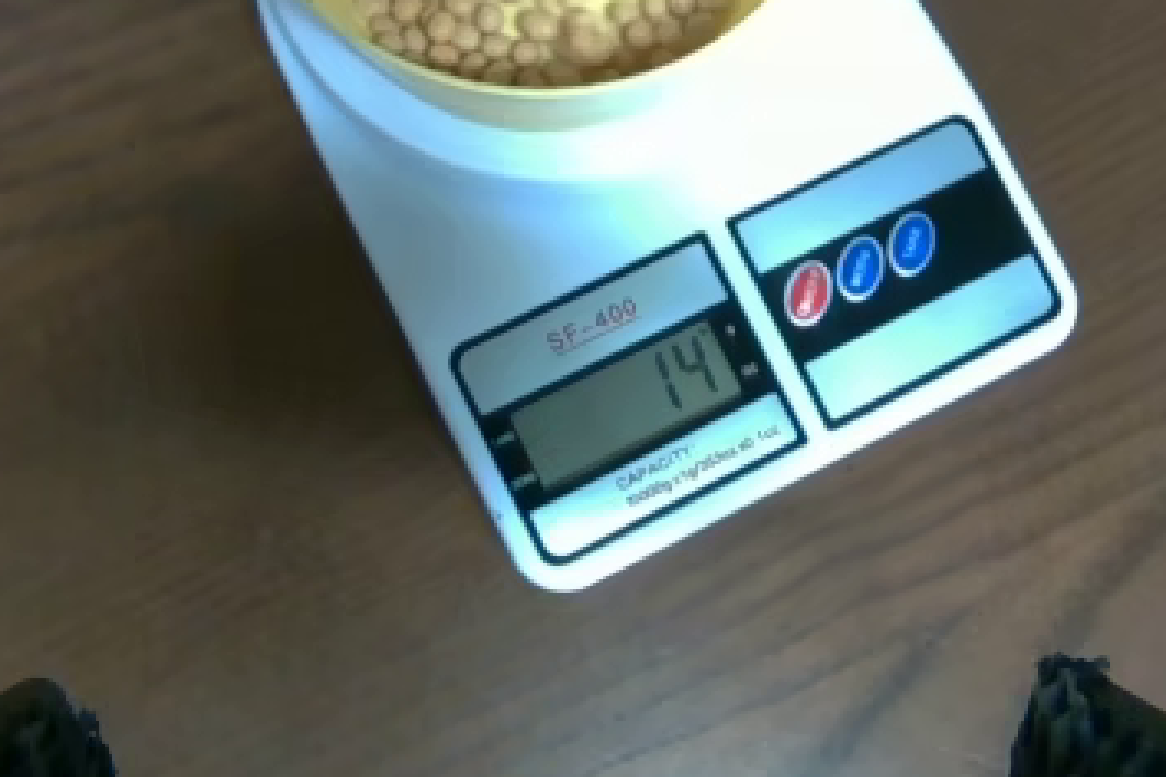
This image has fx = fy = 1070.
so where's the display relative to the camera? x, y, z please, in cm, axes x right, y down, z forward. (2.4, 0.4, 24.9)
